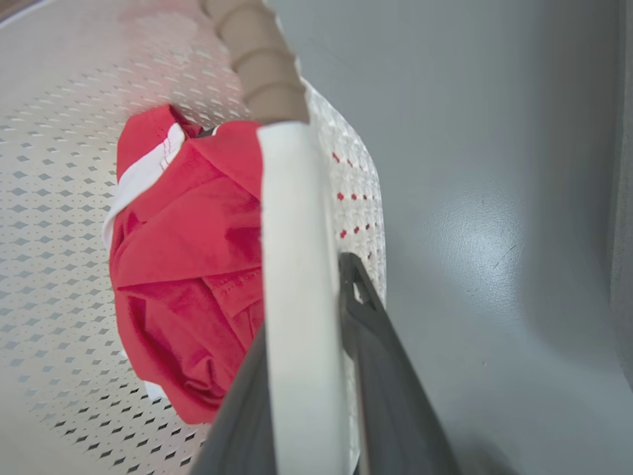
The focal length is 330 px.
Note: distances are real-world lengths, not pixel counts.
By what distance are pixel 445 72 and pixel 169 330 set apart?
368mm

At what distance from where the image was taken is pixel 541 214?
317 millimetres

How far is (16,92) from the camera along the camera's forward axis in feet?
0.53

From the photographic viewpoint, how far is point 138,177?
0.581 ft

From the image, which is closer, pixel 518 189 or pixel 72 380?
pixel 72 380

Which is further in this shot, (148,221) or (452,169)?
(452,169)

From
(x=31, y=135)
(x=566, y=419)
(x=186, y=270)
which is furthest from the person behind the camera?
(x=566, y=419)

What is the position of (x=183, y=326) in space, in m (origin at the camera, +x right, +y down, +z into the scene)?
(-0.065, 0.044, 0.158)

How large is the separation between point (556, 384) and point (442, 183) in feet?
0.74

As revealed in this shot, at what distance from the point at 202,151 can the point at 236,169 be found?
2.2 cm

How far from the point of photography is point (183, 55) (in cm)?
14.6

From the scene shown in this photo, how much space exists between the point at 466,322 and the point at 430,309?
0.124 ft

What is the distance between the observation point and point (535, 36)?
1.059ft

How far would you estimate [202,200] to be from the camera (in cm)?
15.0

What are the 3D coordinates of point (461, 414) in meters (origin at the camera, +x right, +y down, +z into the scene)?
(0.154, 0.187, 0.336)

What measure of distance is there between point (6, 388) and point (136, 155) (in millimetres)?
181

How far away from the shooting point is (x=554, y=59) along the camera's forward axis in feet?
1.04

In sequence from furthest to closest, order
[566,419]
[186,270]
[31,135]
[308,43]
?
[308,43] > [566,419] > [31,135] > [186,270]

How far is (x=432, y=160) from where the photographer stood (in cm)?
34.7

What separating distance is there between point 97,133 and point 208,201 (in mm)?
121

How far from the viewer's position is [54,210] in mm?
224

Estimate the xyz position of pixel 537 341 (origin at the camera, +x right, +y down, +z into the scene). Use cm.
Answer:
(21.8, 10.3, 31.5)

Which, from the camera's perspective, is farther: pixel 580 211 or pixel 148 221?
pixel 580 211
